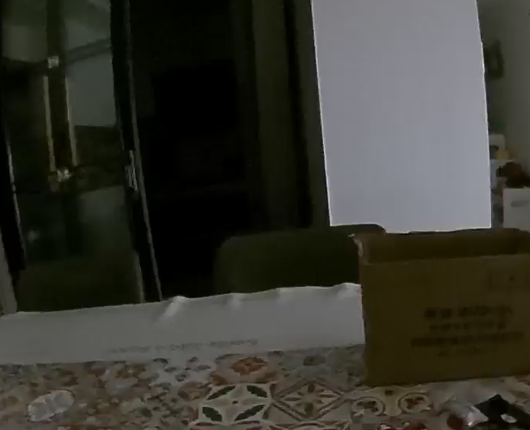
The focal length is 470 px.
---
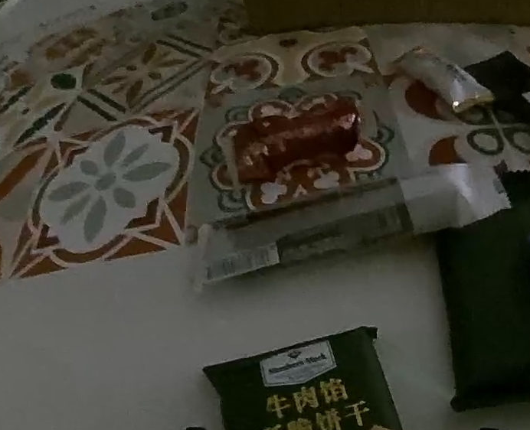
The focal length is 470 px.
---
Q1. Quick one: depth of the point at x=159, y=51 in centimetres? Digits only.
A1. 29.7

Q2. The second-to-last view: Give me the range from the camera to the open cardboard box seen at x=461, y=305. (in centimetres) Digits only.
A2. 46.7

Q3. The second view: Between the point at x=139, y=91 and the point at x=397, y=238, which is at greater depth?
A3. point at x=139, y=91

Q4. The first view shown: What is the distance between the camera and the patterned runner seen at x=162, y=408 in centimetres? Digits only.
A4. 52.4

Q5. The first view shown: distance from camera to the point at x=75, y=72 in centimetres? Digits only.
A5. 184.0

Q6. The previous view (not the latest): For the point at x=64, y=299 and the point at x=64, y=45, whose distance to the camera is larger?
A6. point at x=64, y=45

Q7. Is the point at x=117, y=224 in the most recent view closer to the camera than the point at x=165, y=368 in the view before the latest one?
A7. Yes

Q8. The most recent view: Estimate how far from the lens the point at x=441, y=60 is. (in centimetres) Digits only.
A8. 21.5

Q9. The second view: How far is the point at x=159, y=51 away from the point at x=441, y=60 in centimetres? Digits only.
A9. 17.9

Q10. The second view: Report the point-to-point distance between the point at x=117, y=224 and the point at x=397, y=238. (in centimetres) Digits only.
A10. 11.3

